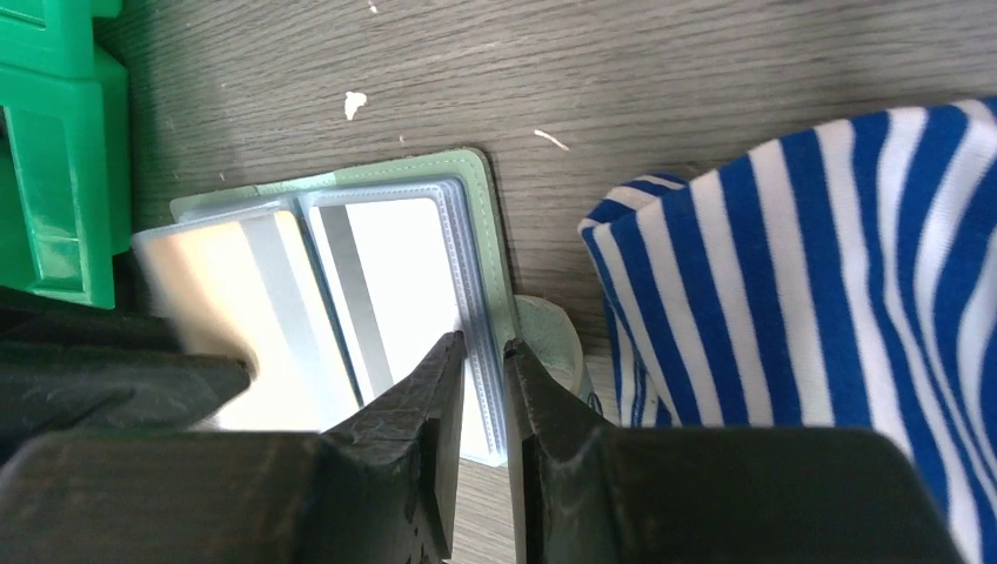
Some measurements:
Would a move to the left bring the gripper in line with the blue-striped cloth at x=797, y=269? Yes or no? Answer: No
